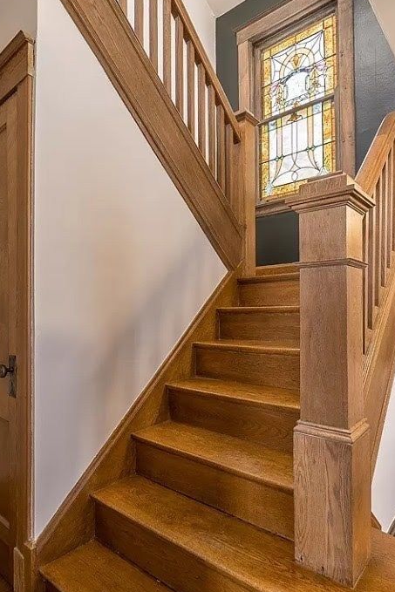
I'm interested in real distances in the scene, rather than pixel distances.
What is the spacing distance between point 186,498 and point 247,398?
474 mm

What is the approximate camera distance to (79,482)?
5.25 ft

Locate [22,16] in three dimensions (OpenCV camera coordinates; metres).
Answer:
(-0.67, -1.07, 1.56)

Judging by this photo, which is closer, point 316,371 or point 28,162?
point 316,371

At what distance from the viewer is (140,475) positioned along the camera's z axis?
1.78 m

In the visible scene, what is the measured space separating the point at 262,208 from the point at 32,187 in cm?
263

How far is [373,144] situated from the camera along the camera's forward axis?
166cm

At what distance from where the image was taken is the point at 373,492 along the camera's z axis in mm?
1573

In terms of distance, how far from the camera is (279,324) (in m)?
2.10

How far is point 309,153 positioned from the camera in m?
3.55

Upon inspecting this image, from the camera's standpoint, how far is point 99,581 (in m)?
1.38

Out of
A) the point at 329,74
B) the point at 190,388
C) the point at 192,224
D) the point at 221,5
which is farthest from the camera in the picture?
the point at 221,5

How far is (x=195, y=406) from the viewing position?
188 centimetres

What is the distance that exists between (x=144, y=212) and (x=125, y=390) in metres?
0.86

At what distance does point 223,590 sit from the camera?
3.80 ft

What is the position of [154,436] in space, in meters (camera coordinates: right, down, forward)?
(-0.19, 0.64, 1.75)

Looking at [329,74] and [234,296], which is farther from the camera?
[329,74]

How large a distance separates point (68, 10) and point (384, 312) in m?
1.79

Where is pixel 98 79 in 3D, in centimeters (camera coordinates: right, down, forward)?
(-42, -93, 174)

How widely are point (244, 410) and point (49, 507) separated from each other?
0.86 m

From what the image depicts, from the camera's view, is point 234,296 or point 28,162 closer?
point 28,162

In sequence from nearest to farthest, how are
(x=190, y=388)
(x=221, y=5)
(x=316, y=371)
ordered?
(x=316, y=371), (x=190, y=388), (x=221, y=5)

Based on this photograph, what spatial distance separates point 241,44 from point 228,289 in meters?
2.90
